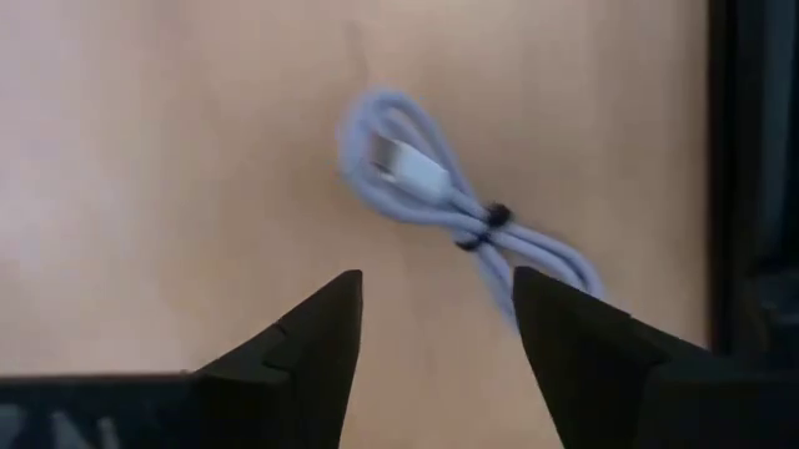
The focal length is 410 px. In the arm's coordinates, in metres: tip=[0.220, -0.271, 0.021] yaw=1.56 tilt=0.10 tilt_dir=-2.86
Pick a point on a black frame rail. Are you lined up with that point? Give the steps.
Black frame rail: pixel (755, 162)
Going straight down, the gripper lands at: (429, 238)
Error right in the picture ~ 0.109 m
Error up in the picture ~ 0.032 m
Picture right, in the arm's axes = (cos(yaw), sin(yaw)) = (cos(1.56), sin(1.56)) = (0.011, 1.000)
Picture up, in the arm's axes = (-sin(yaw), cos(yaw)) = (-1.000, 0.011)
Move = error right * picture right + error up * picture up = 0.109 * (0.011, 1.000) + 0.032 * (-1.000, 0.011) = (-0.031, 0.109) m
Goal = tip + move = (0.220, -0.271) + (-0.031, 0.109) = (0.189, -0.162) m
Distance to move = sqrt((-0.031)**2 + 0.109**2) = 0.113 m
Lined up (within 0.02 m)? 0.113 >= 0.02, so no
